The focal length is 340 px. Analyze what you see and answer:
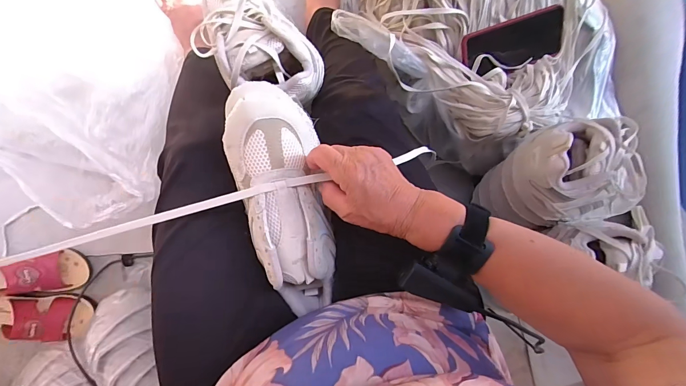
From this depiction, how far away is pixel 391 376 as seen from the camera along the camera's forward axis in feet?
0.87

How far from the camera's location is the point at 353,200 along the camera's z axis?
309 mm

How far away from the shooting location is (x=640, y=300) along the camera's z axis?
23.9 centimetres

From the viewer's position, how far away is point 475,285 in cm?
30.8

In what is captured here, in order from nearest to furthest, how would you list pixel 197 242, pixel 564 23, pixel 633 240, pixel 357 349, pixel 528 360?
pixel 357 349, pixel 197 242, pixel 633 240, pixel 564 23, pixel 528 360

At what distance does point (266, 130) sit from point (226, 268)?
0.490ft

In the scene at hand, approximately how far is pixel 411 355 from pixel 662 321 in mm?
176

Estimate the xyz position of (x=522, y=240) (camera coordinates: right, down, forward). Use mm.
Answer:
(150, 39, 283)

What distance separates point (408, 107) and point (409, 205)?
1.121 feet

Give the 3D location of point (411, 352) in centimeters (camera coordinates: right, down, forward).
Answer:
(5.7, 13.3, 28.2)

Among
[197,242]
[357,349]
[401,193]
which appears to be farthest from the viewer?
[197,242]

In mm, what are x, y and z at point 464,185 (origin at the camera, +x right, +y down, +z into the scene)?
(257, -15, 715)

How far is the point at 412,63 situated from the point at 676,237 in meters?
0.71

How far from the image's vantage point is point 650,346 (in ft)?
0.74

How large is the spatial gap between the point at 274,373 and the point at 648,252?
495 mm

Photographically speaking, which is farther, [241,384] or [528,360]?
[528,360]

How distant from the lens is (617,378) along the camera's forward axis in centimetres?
23.4

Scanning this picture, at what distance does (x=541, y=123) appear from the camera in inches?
21.00

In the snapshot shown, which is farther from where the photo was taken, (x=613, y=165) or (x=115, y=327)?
(x=115, y=327)

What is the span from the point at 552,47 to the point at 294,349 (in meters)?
0.61

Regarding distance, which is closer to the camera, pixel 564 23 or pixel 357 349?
pixel 357 349

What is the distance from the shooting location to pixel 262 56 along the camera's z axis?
418mm

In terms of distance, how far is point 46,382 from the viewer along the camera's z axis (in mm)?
603
